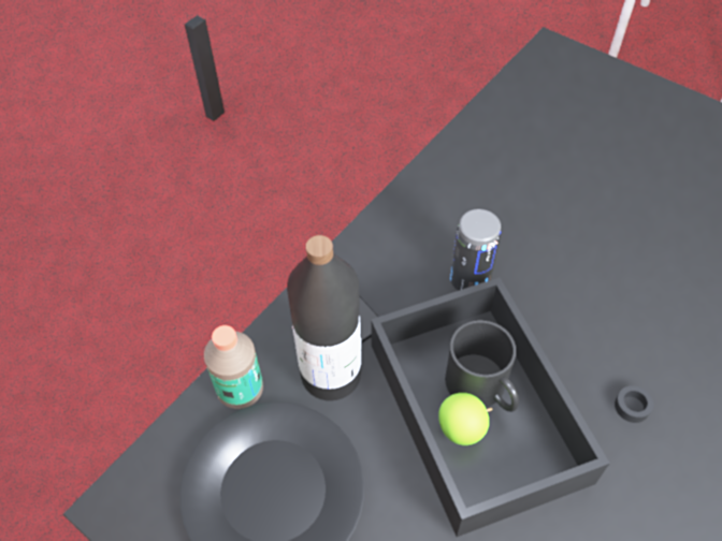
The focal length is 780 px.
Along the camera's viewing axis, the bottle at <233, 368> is one hundred two centimetres out.
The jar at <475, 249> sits one hundred eleven centimetres from the camera.
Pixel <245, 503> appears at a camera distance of one hundred two centimetres.
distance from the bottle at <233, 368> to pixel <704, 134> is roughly ninety-four centimetres
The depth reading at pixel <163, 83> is two hundred sixty-four centimetres.
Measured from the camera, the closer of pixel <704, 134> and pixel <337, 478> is pixel <337, 478>.
